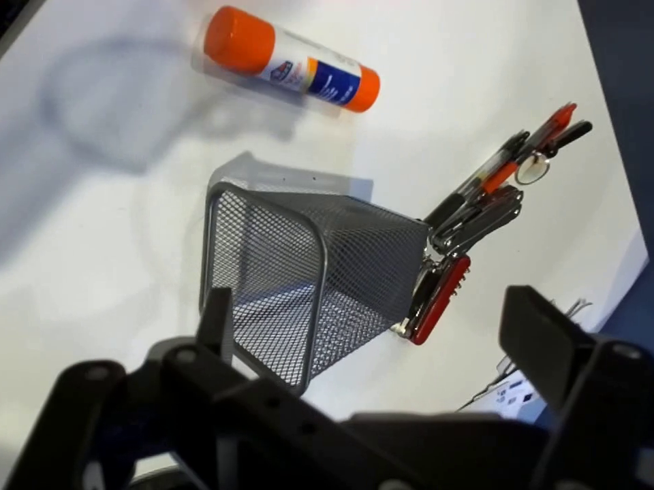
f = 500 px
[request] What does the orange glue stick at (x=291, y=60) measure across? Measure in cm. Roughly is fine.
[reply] 3
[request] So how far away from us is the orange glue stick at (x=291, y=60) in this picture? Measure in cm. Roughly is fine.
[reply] 26
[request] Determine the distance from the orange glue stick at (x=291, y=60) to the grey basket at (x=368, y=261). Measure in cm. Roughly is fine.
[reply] 11
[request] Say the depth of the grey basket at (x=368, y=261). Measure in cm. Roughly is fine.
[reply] 27
